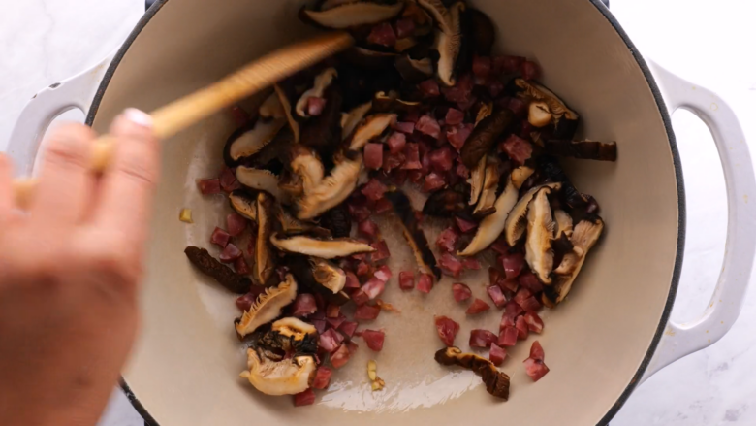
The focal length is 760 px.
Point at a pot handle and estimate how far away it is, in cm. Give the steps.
Position in the image: (49, 111)
Opposite edges: (10, 156), (113, 51)
Size in pixels = √((113 - 10)² + (156 - 51)²) = 147 px
Actual size ≈ 6.0 cm
Distance from the camera = focal length · actual size / size in pixels = 760 · 6.0 / 147 = 31.0 cm
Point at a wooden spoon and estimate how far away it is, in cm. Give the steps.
Position in the image: (216, 96)
Opposite edges: (15, 195), (347, 35)
Size in pixels = √((347 - 15)² + (195 - 35)²) = 369 px
Actual size ≈ 15.4 cm
Distance from the camera = focal length · actual size / size in pixels = 760 · 15.4 / 369 = 31.7 cm
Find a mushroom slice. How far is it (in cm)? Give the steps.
Position in the image: (321, 246)
Opposite edges: (270, 241), (374, 249)
Size in pixels = √((374 - 270)² + (249 - 241)²) = 104 px
Actual size ≈ 4.9 cm
Distance from the camera = focal length · actual size / size in pixels = 760 · 4.9 / 104 = 35.8 cm
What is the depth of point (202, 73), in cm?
35.1
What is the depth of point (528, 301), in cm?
36.5
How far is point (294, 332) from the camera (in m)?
0.35
